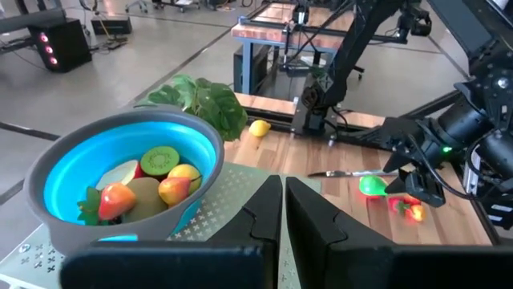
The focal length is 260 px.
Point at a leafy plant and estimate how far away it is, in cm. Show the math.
Location: (205, 99)
Opposite edges: (163, 85), (246, 122)
Apparent span = sqrt((246 - 163)^2 + (122 - 85)^2) = 91 px
True span: about 15.9 cm
Depth = focal length * true span / apparent span = 260 * 15.9 / 91 = 45.4 cm
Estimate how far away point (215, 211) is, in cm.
33.1
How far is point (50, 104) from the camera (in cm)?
243.9
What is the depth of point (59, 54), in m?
2.907
